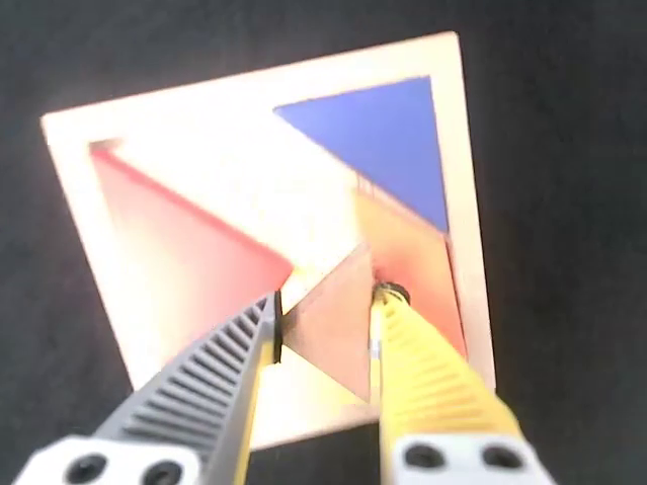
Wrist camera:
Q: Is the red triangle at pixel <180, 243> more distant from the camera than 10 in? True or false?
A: false
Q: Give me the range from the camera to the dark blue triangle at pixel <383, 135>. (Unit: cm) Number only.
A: 13.2
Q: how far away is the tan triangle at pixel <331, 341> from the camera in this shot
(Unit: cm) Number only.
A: 11.5
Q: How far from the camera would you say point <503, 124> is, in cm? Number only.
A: 14.0
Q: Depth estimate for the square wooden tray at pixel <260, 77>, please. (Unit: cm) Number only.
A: 12.8
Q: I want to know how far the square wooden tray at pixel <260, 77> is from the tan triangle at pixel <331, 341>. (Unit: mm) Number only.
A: 74
